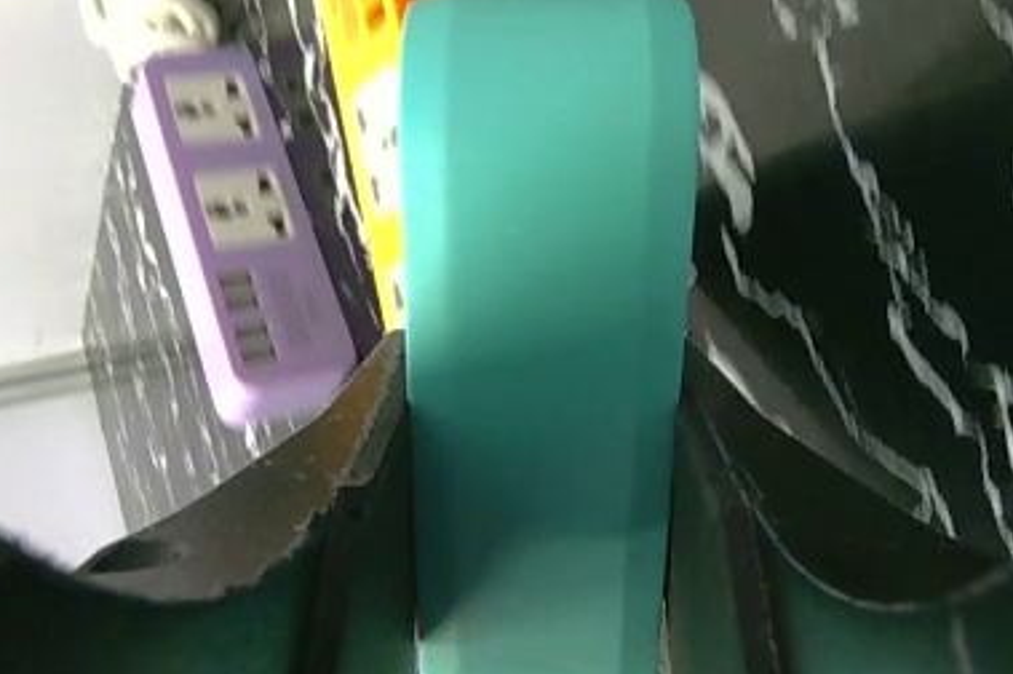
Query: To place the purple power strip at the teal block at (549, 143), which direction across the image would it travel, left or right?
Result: right
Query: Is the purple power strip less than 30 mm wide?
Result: no
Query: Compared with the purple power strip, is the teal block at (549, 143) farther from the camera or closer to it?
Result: closer
